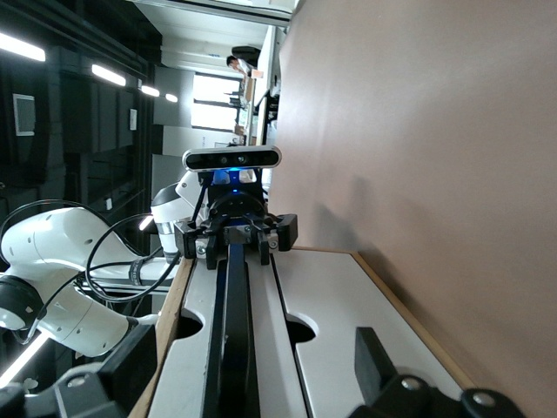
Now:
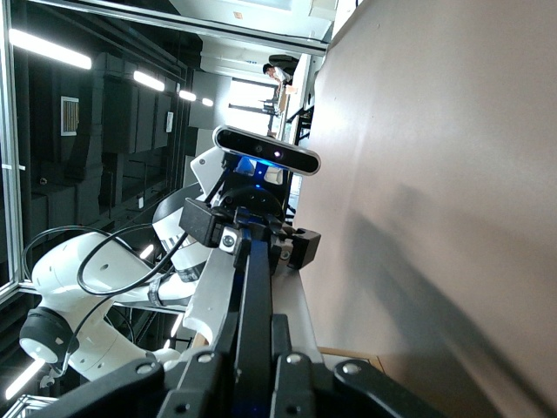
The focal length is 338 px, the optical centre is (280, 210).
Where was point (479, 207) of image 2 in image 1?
[434, 71]
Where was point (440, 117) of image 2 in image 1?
[399, 19]
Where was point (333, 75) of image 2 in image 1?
[299, 39]
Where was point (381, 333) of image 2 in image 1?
[360, 228]
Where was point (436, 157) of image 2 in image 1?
[397, 53]
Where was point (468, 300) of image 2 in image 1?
[431, 148]
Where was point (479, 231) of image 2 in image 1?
[436, 89]
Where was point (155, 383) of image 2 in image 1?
on the gripper
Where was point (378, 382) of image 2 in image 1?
on the gripper
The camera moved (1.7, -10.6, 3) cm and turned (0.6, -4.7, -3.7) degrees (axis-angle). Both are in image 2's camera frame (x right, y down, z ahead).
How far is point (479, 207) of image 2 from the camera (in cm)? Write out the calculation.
In image 1: (434, 71)
Lens distortion: small
Corrected for the turn = (434, 71) rotated by (-0.6, 4.7, 3.7) degrees = (477, 81)
Disparity in y = 81 − 207 = -126 px
Pixels from centre = 81 − 210 = -129 px
Depth = (focal length × move down − pixels from centre × move ahead) / disparity = (338 × (-10.6) − (-129) × 3) / (-126) = (-3582.8 − (-387)) / (-126) = -3195.8 / (-126) = 25.4 cm
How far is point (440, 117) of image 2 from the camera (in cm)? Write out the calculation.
In image 1: (399, 19)
Lens distortion: small
Corrected for the turn = (399, 19) rotated by (-0.6, 4.7, 3.7) degrees = (443, 26)
Disparity in y = 26 − 117 = -91 px
Pixels from centre = 26 − 210 = -184 px
Depth = (focal length × move down − pixels from centre × move ahead) / disparity = (338 × (-10.6) − (-184) × 3) / (-91) = (-3582.8 − (-552)) / (-91) = -3030.8 / (-91) = 33.3 cm
